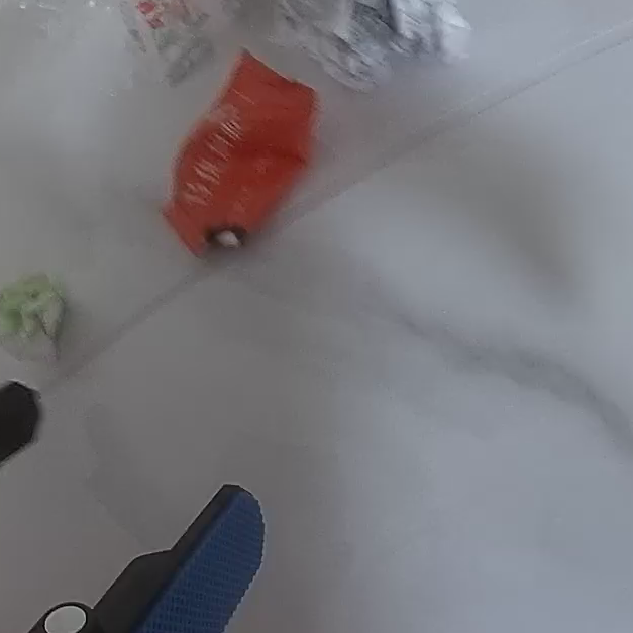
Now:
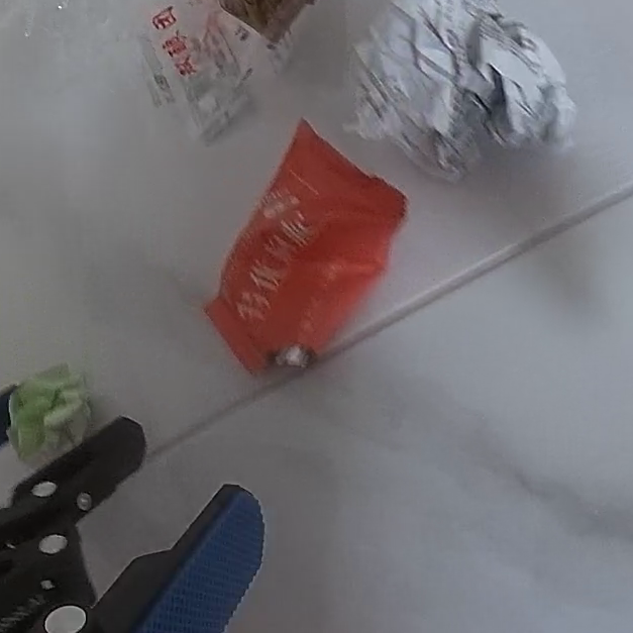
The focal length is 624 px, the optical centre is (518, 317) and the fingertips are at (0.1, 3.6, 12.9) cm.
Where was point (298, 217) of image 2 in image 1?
[234, 119]
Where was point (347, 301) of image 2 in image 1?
[276, 187]
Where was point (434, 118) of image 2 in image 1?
[338, 28]
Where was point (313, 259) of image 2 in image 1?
[246, 155]
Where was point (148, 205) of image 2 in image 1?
[121, 138]
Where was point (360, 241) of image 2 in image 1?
[285, 136]
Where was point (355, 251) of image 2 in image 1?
[281, 145]
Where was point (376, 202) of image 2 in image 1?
[295, 101]
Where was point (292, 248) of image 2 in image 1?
[229, 144]
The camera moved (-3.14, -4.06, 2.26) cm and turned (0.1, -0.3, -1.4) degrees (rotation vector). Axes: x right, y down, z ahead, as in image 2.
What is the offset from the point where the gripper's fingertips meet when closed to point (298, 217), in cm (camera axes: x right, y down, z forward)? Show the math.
Match in image 1: (234, 119)
Lens distortion: too large to triangulate
Depth by eye ≈ 16.5 cm
Right of the camera ≈ -6.1 cm
Down from the camera ≈ -2.8 cm
From the fingertips = (right, down, depth) - fingertips = (-6.1, -2.8, 16.5) - (0.1, 3.6, 12.9) = (-6.2, -6.4, 3.6) cm
Between the fingers? no
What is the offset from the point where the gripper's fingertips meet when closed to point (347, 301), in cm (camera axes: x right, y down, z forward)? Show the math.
Match in image 1: (276, 187)
Lens distortion: too large to triangulate
Depth by eye ≈ 17.4 cm
Right of the camera = (x - centre x) × depth / focal length = (347 - 518) × 17.4 / 624 = -4.8 cm
Down from the camera = (y - centre y) × depth / focal length = (301 - 317) × 17.4 / 624 = -0.4 cm
From the fingertips = (right, down, depth) - fingertips = (-4.8, -0.4, 17.4) - (0.1, 3.6, 12.9) = (-4.9, -4.0, 4.5) cm
Between the fingers? no
